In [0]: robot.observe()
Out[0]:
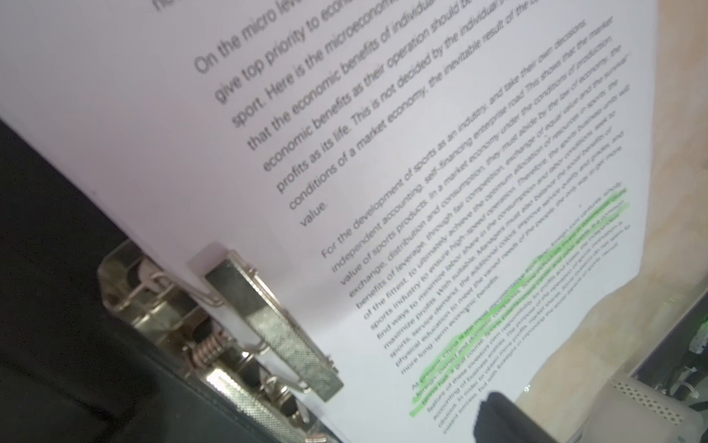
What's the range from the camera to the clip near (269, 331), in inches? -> 3.9
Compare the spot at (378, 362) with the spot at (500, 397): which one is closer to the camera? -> spot at (500, 397)
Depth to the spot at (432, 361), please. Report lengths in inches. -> 6.0
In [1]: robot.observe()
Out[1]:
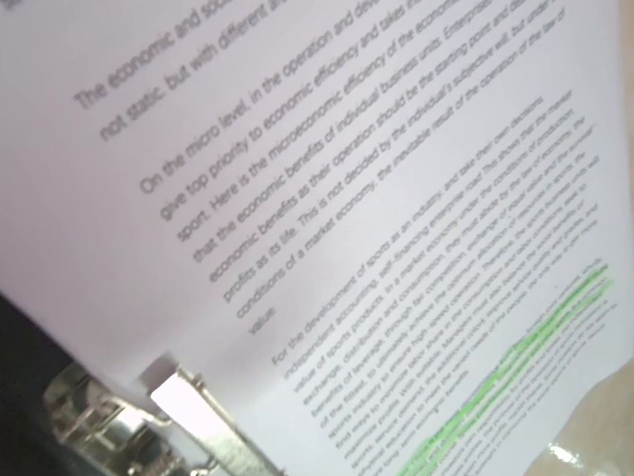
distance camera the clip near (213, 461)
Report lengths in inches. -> 4.3
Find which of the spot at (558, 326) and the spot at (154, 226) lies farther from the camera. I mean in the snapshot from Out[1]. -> spot at (558, 326)
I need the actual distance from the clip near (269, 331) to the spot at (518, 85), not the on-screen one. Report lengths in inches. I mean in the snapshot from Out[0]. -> 4.7
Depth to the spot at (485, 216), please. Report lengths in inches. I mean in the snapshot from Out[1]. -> 6.3
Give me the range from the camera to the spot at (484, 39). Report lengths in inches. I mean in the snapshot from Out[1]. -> 5.6
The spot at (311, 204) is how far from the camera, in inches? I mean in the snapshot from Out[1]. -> 4.5
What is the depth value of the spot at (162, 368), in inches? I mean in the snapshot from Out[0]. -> 3.5
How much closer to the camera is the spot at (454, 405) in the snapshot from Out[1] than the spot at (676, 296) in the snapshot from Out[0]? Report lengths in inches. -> 6.6
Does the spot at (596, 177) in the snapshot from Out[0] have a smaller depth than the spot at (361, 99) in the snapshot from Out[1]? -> No
